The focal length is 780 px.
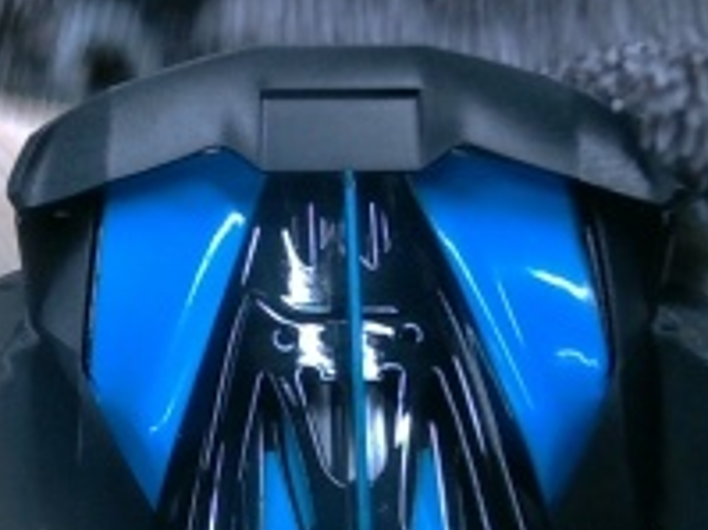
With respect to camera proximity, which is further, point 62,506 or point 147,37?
point 147,37

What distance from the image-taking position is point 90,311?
0.074 m

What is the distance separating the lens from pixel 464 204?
7.9 cm

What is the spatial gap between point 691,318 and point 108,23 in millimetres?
97

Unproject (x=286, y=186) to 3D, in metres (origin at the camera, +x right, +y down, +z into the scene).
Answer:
(-0.007, -0.008, 0.079)

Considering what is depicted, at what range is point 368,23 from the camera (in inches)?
4.85

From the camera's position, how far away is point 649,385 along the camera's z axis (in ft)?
0.265

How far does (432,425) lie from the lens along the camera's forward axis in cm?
7.7

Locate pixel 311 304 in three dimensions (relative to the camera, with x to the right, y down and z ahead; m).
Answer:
(-0.005, 0.004, 0.078)

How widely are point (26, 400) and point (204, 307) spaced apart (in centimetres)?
1.9

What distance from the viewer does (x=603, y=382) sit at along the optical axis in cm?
7.7

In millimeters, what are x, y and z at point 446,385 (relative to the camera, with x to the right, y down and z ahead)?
(9, 12, 77)

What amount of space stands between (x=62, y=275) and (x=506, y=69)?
0.161 feet

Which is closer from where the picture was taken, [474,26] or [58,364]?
[58,364]

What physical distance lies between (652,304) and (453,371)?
0.022m

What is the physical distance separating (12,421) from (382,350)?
3.6cm

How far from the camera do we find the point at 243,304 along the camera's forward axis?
0.253 ft

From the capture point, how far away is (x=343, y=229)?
7.9 centimetres

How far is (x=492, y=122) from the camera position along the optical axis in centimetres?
7.8

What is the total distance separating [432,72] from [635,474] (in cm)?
4.4

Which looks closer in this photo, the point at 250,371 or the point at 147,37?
the point at 250,371
